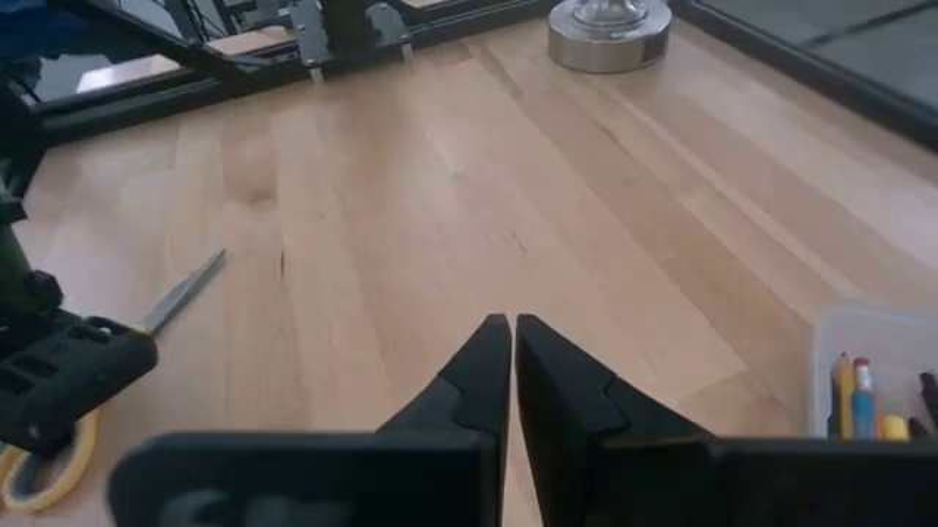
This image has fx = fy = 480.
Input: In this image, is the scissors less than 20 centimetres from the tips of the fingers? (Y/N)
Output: N
